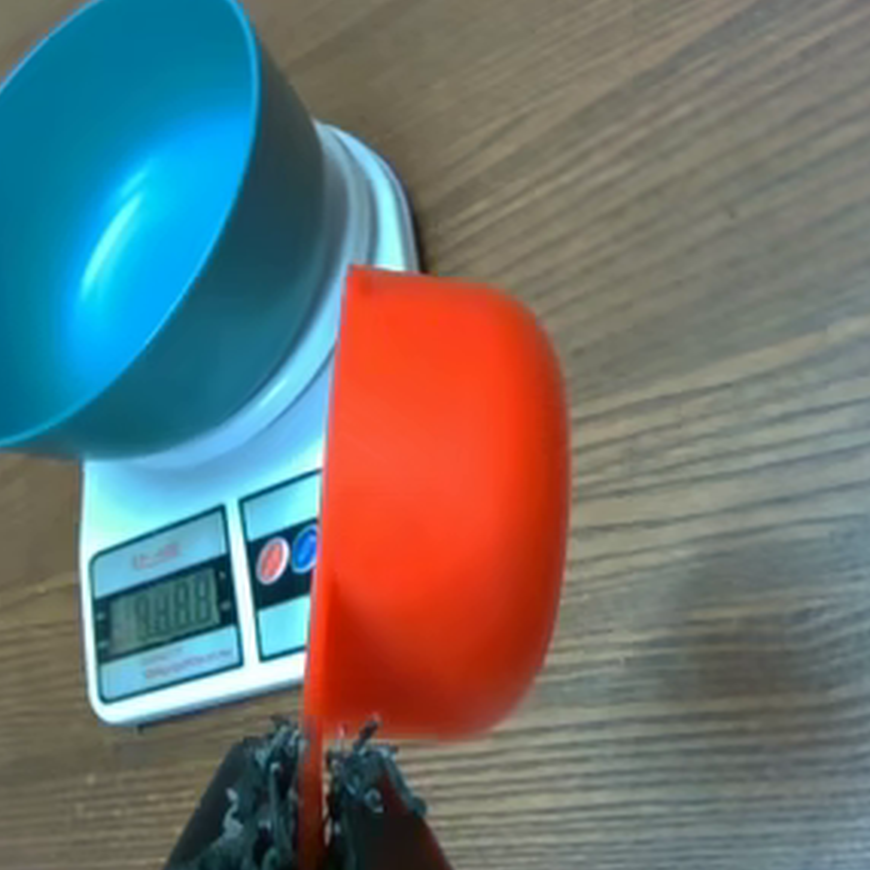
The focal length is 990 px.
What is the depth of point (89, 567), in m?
0.371
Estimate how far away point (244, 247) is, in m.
0.273
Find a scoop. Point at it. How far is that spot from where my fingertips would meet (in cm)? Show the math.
Where the fingertips would meet: at (330, 793), depth ≈ 9.5 cm
Scoop: at (433, 509), depth ≈ 10.4 cm
Ahead = object depth - fingertip depth = 10.4 - 9.5 = 0.9 cm
Right of the fingertips ≈ 1.1 cm
Down from the fingertips ≈ -2.7 cm
Distance = √(ahead² + right² + down²) = √(0.9² + 1.1² + (-2.7)²) = 3.1 cm
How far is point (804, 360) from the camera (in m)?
0.263
